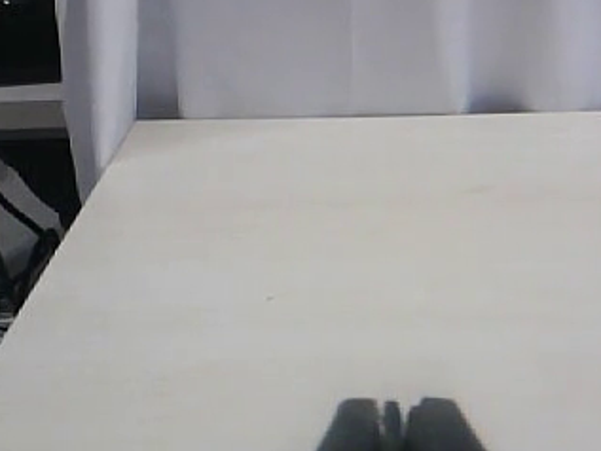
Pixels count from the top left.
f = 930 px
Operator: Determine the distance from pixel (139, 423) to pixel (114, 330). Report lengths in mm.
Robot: 84 millimetres
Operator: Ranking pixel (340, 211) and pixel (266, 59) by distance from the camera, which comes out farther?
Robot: pixel (266, 59)
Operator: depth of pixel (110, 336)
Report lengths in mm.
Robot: 533 millimetres
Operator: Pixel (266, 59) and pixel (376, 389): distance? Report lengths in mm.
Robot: 352 millimetres
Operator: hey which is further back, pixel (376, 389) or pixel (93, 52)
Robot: pixel (93, 52)
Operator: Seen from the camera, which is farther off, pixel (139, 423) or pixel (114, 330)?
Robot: pixel (114, 330)
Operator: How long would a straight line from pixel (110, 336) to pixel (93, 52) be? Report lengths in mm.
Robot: 259 millimetres
